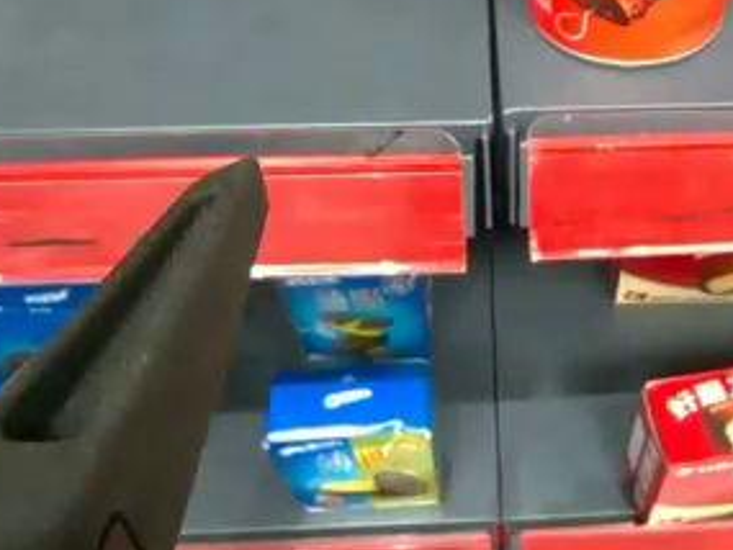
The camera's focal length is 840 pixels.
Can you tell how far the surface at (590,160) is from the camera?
~24.8 cm

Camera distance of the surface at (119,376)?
~9.0 cm

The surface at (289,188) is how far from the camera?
~26.4 cm

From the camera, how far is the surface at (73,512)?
~7.7 cm

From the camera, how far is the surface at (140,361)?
~9.1 cm

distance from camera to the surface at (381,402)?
~51.1 cm

